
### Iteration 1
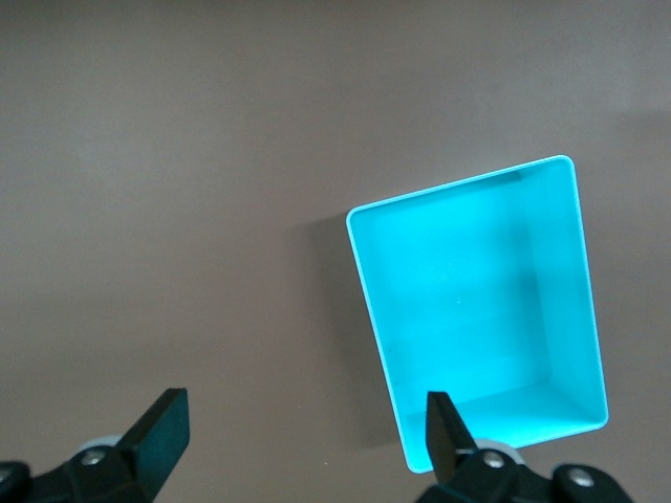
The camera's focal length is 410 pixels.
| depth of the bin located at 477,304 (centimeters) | 53.9 |

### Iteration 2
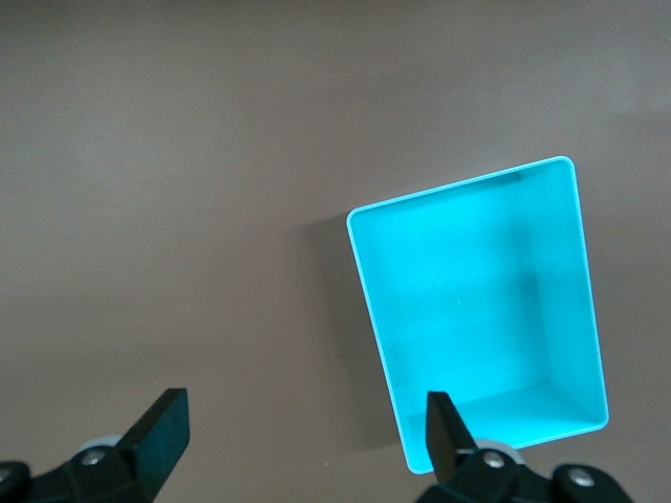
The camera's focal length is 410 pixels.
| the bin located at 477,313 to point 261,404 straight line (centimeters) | 31.9 |
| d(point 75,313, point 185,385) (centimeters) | 17.0 |
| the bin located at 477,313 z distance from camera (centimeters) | 54.1 |

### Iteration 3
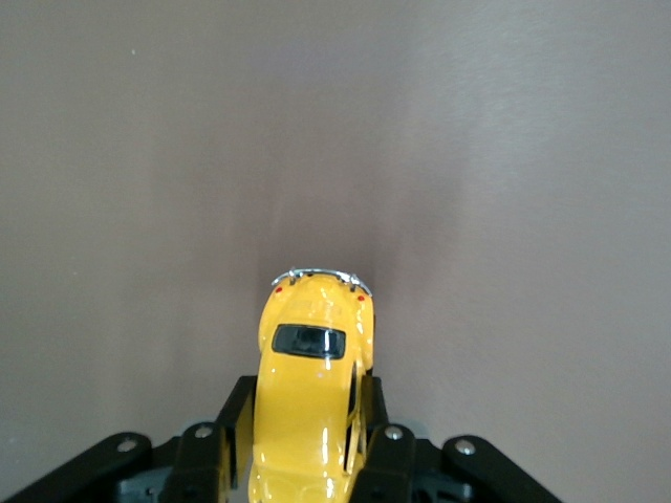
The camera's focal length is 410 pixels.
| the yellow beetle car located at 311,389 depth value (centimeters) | 14.2 |
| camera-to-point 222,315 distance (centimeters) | 19.7 |
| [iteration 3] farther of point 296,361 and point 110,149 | point 110,149 |
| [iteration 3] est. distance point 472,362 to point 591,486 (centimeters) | 8.0 |
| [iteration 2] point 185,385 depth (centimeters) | 54.8 |
